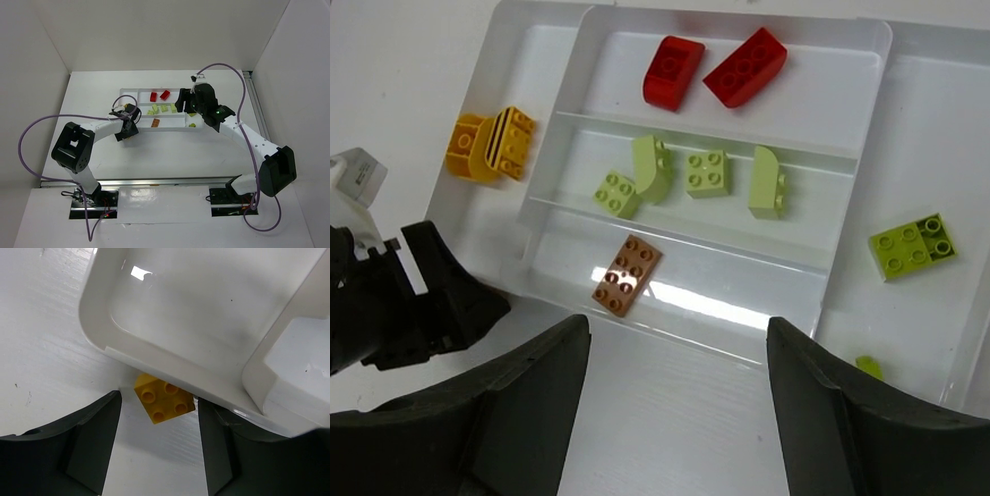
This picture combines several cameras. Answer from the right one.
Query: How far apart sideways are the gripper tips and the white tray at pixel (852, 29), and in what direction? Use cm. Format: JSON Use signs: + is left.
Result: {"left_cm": -12}
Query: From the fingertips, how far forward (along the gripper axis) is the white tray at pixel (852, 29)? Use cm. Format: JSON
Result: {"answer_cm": 27}
